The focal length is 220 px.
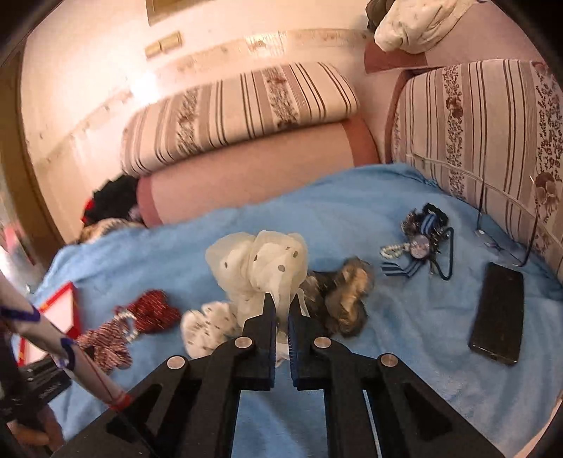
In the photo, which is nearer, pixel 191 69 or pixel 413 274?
pixel 413 274

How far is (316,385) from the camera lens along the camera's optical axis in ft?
0.214

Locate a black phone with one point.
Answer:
(498,314)

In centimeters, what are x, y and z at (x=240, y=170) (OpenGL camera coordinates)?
(-10.7, 20.5, -58.1)

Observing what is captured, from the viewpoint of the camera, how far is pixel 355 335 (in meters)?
0.204

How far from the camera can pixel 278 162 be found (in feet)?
1.894

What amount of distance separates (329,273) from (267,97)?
0.526 meters

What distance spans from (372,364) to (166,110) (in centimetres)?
78.3

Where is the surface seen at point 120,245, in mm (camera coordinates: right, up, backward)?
(-501, -5, -553)

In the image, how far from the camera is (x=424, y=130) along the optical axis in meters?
0.396

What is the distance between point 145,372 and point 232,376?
24.6cm

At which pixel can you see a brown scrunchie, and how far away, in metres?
(348, 296), 0.192 metres

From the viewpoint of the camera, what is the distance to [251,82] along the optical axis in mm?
535

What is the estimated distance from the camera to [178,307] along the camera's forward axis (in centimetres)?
29.6

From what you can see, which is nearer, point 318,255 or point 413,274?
point 413,274

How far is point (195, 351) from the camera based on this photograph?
8.03 inches

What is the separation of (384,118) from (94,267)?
990mm

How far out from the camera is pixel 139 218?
0.668 m

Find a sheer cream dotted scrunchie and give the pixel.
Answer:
(260, 264)

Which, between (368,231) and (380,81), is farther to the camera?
(380,81)
